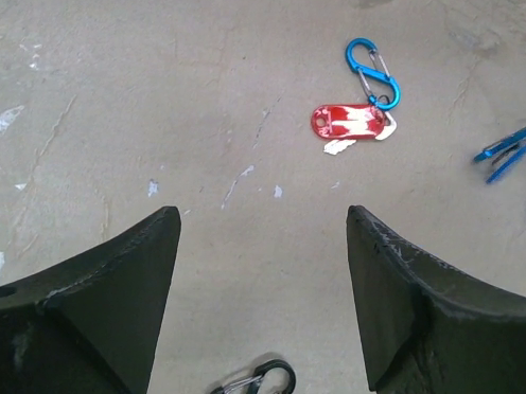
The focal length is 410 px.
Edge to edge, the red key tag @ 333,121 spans 21 millimeters.
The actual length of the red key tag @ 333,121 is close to 50 millimeters.
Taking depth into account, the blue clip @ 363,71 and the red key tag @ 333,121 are 41 millimeters apart.
